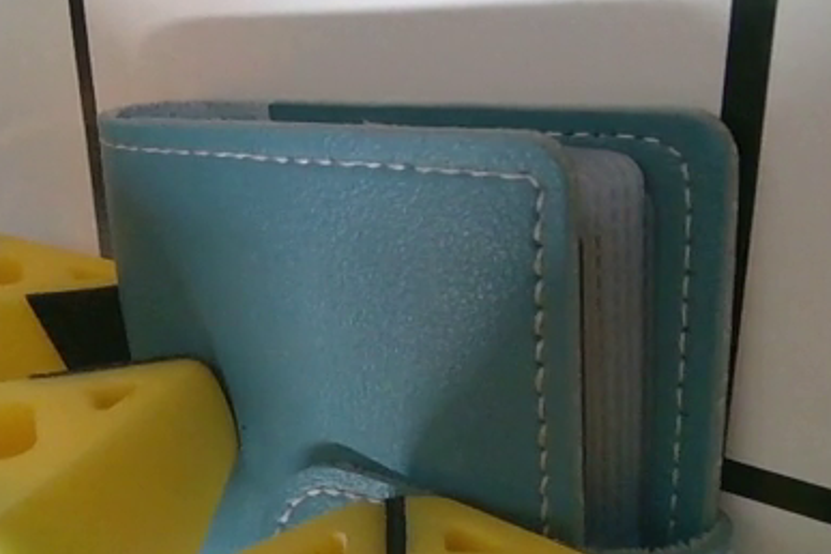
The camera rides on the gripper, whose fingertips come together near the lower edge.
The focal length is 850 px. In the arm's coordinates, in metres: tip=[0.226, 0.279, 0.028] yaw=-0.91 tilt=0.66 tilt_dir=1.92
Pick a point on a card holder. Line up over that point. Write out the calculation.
Card holder: pixel (430, 297)
Going straight down, the gripper lands at: (488, 465)
Offset right in the picture ≈ 0.003 m
Offset up in the picture ≈ 0.030 m
Picture right, in the arm's axes = (cos(yaw), sin(yaw)) = (cos(-0.91), sin(-0.91)) = (0.614, -0.790)
Picture up, in the arm's axes = (-sin(yaw), cos(yaw)) = (0.790, 0.614)
Move = offset right × picture right + offset up × picture up = 0.003 × (0.614, -0.790) + 0.030 × (0.790, 0.614) = (0.026, 0.016) m
Target = tip + move = (0.226, 0.279) + (0.026, 0.016) = (0.252, 0.295) m
Length of the move = √(0.026² + 0.016²) = 0.031 m
Lined up to begin with (within 0.02 m)? 0.031 ≥ 0.02, so no
